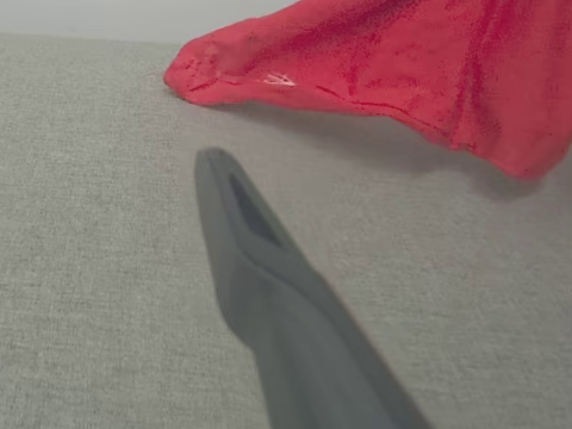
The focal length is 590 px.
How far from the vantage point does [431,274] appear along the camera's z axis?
0.297 m

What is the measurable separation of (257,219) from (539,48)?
270mm

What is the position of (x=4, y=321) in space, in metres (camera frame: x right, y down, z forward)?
(-0.108, 0.044, 0.218)

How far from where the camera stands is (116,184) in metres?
0.292

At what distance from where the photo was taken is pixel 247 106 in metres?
0.382

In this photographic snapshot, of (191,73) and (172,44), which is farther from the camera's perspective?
(172,44)

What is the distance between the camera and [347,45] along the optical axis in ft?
1.119

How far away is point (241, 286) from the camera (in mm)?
84

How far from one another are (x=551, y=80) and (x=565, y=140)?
31 mm

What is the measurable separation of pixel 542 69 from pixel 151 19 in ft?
1.360

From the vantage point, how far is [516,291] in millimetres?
303

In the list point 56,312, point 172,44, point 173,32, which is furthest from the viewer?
point 173,32

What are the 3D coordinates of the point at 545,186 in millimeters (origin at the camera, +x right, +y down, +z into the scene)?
(137, -18, 375)

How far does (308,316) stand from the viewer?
0.076 metres

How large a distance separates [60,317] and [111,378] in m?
0.033

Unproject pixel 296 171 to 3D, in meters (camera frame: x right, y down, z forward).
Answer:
(0.005, -0.024, 0.336)

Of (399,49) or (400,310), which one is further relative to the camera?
(399,49)

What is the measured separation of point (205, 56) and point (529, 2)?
0.549ft

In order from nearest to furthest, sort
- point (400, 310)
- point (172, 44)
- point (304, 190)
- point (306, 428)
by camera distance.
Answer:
point (306, 428)
point (400, 310)
point (304, 190)
point (172, 44)

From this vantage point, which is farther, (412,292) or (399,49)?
(399,49)

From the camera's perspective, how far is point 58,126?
1.049 feet

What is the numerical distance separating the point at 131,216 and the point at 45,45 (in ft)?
0.740

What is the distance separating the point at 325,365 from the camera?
7.2 centimetres
